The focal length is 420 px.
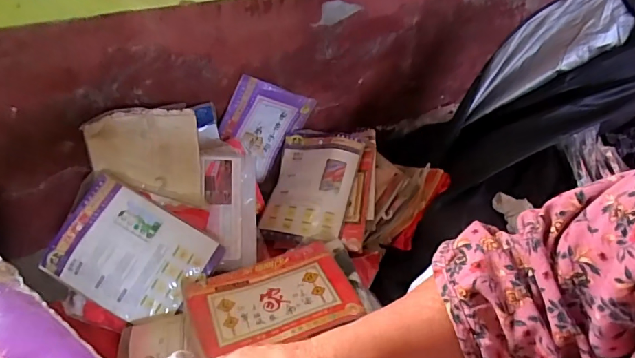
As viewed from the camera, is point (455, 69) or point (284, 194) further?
point (455, 69)

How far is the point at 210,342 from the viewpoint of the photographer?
66.1 cm

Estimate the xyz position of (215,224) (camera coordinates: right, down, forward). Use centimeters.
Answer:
(-20.2, 9.1, 83.3)

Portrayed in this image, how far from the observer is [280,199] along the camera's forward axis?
997 millimetres

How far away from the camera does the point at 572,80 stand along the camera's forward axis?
0.913 metres

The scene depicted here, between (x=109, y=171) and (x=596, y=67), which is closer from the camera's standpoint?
(x=109, y=171)

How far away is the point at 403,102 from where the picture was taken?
1.238 metres

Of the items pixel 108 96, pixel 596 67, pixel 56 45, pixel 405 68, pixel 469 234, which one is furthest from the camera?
pixel 405 68

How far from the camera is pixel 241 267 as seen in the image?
0.844m

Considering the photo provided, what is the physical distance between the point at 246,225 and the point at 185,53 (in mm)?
362

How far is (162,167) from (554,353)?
0.717 m

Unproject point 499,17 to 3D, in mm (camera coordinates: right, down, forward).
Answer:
(555, -490, 1277)

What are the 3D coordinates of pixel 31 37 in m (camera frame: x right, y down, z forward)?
(-0.458, -0.226, 0.673)

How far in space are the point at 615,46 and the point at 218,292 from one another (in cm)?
95.1

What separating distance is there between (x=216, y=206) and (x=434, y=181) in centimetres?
44.9

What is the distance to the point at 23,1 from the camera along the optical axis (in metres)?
0.643

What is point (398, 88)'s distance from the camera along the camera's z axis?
1200mm

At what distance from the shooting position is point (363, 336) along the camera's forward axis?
28.9cm

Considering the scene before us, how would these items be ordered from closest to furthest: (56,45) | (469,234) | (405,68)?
(469,234) → (56,45) → (405,68)

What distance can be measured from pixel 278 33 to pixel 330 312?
55.8 centimetres

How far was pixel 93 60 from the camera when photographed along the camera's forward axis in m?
0.742

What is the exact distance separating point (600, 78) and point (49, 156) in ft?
3.752
